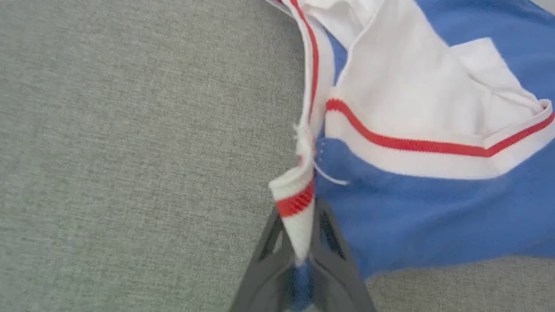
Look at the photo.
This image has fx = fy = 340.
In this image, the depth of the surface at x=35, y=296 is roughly 121 mm.
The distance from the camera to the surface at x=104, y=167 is 140 mm.
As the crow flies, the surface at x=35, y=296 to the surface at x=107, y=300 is 23 mm.
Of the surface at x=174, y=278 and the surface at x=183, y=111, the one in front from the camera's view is the surface at x=174, y=278.
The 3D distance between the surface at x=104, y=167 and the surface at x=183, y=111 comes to 40 mm.
